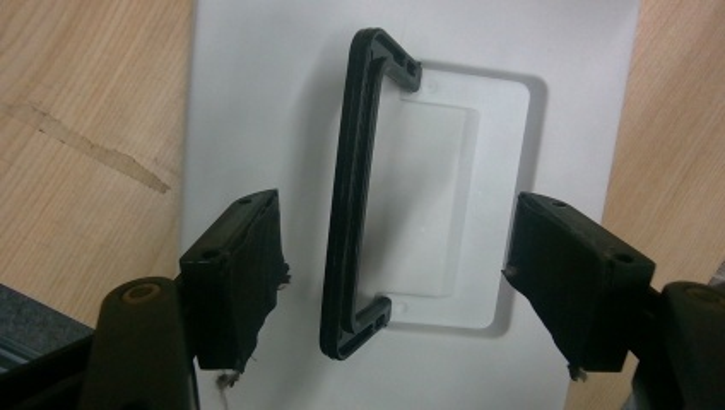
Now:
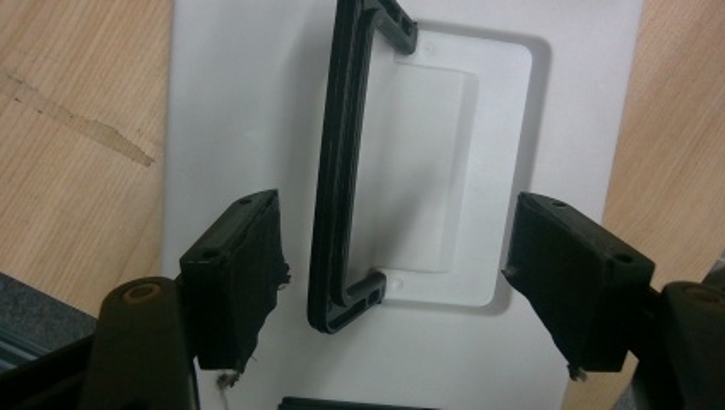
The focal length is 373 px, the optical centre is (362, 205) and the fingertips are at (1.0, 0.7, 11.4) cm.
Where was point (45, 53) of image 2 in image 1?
[68, 87]
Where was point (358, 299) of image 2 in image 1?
[366, 325]
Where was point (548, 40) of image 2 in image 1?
[544, 78]
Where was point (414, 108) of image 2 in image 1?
[418, 142]
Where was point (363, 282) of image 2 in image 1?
[370, 308]
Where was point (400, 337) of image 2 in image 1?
[405, 358]
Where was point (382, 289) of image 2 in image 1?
[387, 313]
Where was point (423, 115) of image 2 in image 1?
[426, 148]
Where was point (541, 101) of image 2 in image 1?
[538, 135]
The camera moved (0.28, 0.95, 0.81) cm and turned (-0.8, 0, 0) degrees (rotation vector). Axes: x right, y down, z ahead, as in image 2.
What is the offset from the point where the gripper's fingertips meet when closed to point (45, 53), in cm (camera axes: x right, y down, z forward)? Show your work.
Same point in image 1: (68, 87)
Lens distortion: small
Corrected for the turn = (68, 87) rotated by (0.8, 0, 0) degrees = (67, 81)
Parallax in y = 81 - 53 = 28 px
Pixels from centre = 81 - 205 = -124 px
Depth = (focal length * move down - pixels from centre * move ahead) / parallax = (373 * 0.95 - (-124) * 0.81) / 28 = (354.35 - (-100.44)) / 28 = 454.79 / 28 = 16.2 cm
Right of the camera ~ -13.9 cm
Down from the camera ~ -6.7 cm
Offset = (right, down, depth) - fingertips = (-13.9, -6.7, 16.2) - (1.0, 0.7, 11.4) = (-14.9, -7.4, 4.8) cm
Would the fingertips close on that exact spot? no
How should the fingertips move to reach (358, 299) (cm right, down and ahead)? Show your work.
Same point in image 1: (366, 325)
Lens distortion: small
Corrected for the turn = (366, 325) rotated by (0.8, 0, 0) degrees = (366, 319)
Parallax in y = 319 - 299 = 20 px
Pixels from centre = 319 - 205 = 114 px
Depth = (focal length * move down - pixels from centre * move ahead) / parallax = (373 * 0.95 - 114 * 0.81) / 20 = (354.35 - 92.34) / 20 = 262.01 / 20 = 13.1 cm
Right of the camera = (x - centre x) * depth / focal length = (358 - 362) * 13.1 / 373 = -0.1 cm
Down from the camera = (y - centre y) * depth / focal length = (299 - 205) * 13.1 / 373 = 3.3 cm
Offset = (right, down, depth) - fingertips = (-0.1, 3.3, 13.1) - (1.0, 0.7, 11.4) = (-1.1, 2.6, 1.7) cm
Would the fingertips close on that exact spot? no
